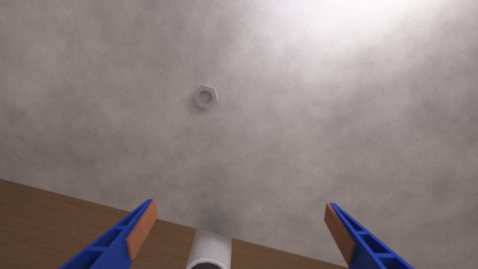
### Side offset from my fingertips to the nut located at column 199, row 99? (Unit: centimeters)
The TCP must translate sideways to align with the nut located at column 199, row 99, by 6.5cm to the left.

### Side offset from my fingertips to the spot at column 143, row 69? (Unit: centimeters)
The TCP must translate sideways to align with the spot at column 143, row 69, by 15.2cm to the left.

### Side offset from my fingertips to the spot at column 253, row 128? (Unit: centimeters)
The TCP must translate sideways to align with the spot at column 253, row 128, by 1.9cm to the right.

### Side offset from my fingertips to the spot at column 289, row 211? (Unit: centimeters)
The TCP must translate sideways to align with the spot at column 289, row 211, by 8.9cm to the right.

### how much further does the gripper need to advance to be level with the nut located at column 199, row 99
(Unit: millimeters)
Looking down the gripper's axis, the fingertips are behind the nut located at column 199, row 99 by 231mm.

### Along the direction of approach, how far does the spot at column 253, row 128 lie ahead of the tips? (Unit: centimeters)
Ignoring sideways offset, the spot at column 253, row 128 is ahead of the fingertips along the gripper's pointing direction by 24.3cm.

